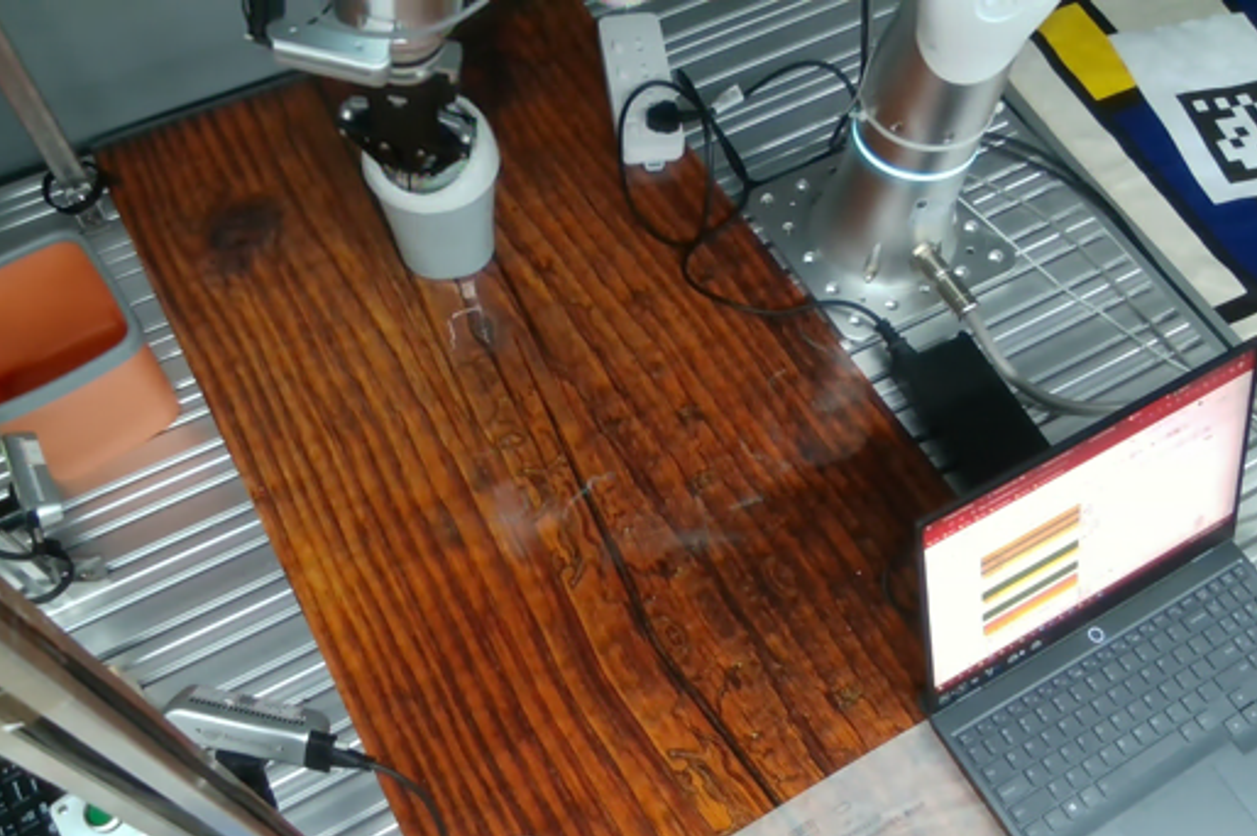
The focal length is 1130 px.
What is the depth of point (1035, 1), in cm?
89.7
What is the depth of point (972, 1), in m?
0.887
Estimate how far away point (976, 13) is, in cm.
89.9
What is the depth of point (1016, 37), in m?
0.933
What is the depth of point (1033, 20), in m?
0.919
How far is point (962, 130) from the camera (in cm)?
103.0
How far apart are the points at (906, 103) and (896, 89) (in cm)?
1.6
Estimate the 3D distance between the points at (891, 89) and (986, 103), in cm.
8.7
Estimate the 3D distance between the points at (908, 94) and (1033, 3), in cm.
13.3
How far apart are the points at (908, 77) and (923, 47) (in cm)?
3.9
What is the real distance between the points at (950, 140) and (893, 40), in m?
0.110
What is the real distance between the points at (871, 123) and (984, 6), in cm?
18.2
